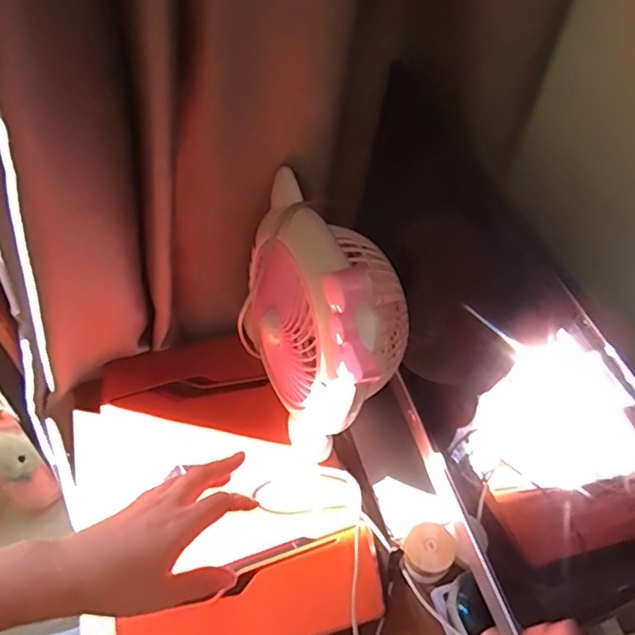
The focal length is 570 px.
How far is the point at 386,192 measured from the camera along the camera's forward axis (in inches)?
26.64

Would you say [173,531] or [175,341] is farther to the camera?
[175,341]

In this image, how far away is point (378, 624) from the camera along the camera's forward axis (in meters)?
0.58

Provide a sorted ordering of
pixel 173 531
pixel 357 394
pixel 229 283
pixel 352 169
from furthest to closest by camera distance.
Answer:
pixel 229 283 → pixel 352 169 → pixel 357 394 → pixel 173 531

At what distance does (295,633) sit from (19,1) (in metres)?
0.57

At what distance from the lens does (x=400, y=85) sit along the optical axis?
23.55 inches

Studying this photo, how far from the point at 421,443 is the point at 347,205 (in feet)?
0.96

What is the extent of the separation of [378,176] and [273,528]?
41.9 centimetres

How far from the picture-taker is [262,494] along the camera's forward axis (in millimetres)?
647

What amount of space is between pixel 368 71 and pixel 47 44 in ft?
1.01

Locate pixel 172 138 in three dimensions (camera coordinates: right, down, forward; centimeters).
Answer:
(-12.9, -16.1, 50.8)

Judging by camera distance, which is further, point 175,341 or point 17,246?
point 175,341

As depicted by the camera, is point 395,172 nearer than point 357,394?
No

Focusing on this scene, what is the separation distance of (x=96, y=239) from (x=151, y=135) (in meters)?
0.11

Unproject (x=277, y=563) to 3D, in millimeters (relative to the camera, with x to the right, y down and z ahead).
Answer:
(-41, 257, 594)

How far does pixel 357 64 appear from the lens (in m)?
0.55

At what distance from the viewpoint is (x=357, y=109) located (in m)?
0.59

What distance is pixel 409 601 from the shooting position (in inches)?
23.65

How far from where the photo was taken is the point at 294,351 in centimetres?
60.7

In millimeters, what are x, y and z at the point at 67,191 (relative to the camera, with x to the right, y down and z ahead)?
(-202, -102, 459)

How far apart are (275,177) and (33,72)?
29.7 centimetres

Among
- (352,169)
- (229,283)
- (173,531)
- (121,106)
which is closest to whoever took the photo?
(173,531)

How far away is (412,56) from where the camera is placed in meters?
0.57
